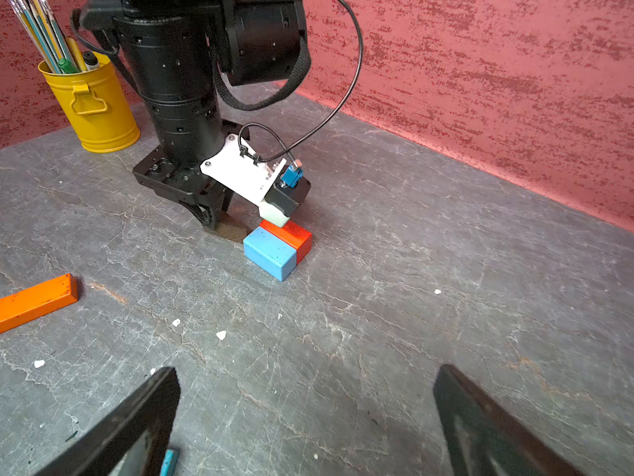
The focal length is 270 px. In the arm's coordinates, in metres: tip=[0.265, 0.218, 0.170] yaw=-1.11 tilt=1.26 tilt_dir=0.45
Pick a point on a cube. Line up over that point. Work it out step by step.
Cube: pixel (278, 247)
Spot straight below the gripper: (298, 460)
Error right in the image ≈ -0.026 m
Error up in the image ≈ 0.172 m
Image right, in the arm's axes = (cos(yaw), sin(yaw)) = (cos(-1.11), sin(-1.11)) = (0.445, -0.896)
Image up, in the arm's axes = (-sin(yaw), cos(yaw)) = (0.896, 0.445)
Move = error right × image right + error up × image up = -0.026 × (0.445, -0.896) + 0.172 × (0.896, 0.445) = (0.143, 0.100) m
Goal = tip + move = (0.265, 0.218) + (0.143, 0.100) = (0.408, 0.318) m
Length of the move = √(0.143² + 0.100²) = 0.174 m
Lined up before the move (within 0.02 m)? 0.174 ≥ 0.02, so no
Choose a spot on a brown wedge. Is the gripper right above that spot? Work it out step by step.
Brown wedge: pixel (231, 231)
Spot straight below the gripper: (298, 460)
Error right in the image ≈ -0.093 m
Error up in the image ≈ 0.218 m
Image right, in the arm's axes = (cos(yaw), sin(yaw)) = (cos(-1.11), sin(-1.11)) = (0.445, -0.896)
Image up, in the arm's axes = (-sin(yaw), cos(yaw)) = (0.896, 0.445)
Move = error right × image right + error up × image up = -0.093 × (0.445, -0.896) + 0.218 × (0.896, 0.445) = (0.154, 0.180) m
Goal = tip + move = (0.265, 0.218) + (0.154, 0.180) = (0.419, 0.398) m
Length of the move = √(0.154² + 0.180²) = 0.237 m
Lined up (within 0.02 m)? 0.237 ≥ 0.02, so no
